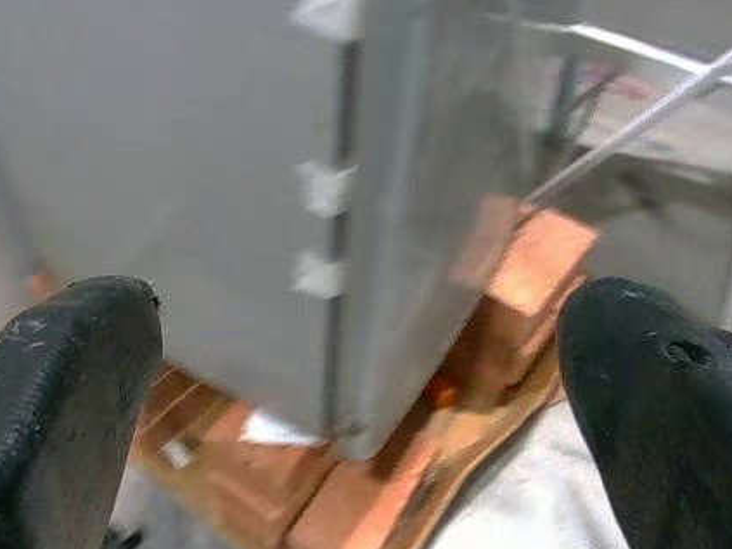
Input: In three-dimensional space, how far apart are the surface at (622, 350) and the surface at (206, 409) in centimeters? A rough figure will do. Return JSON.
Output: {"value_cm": 80}
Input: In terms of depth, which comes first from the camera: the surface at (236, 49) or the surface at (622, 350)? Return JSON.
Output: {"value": "surface at (622, 350)"}
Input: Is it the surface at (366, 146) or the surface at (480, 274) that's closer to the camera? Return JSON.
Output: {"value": "surface at (366, 146)"}
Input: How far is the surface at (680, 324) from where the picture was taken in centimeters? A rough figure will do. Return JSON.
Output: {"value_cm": 8}
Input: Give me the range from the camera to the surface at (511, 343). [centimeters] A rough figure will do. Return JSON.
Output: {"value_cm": 93}
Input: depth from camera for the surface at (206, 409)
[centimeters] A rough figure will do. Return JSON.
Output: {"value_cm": 84}
